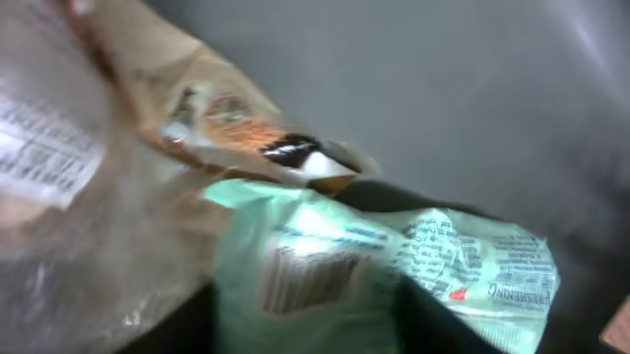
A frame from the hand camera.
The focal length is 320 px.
In camera coordinates, point (590, 192) has a depth of 14.1 centimetres.
In camera coordinates, the mint-green packet seen at (326, 265) has a depth of 7.9 centimetres.
In camera coordinates, the brown packet seen at (225, 128) has a depth of 9.1 centimetres.
